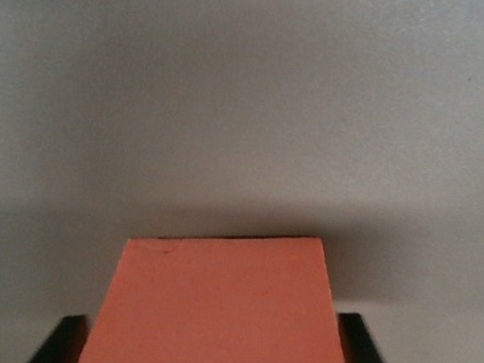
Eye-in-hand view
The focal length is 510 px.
Straight-line distance, gripper fingertips to the orange block at pixel (x=211, y=328)? Report lengths in millimeters. Just the number.
34

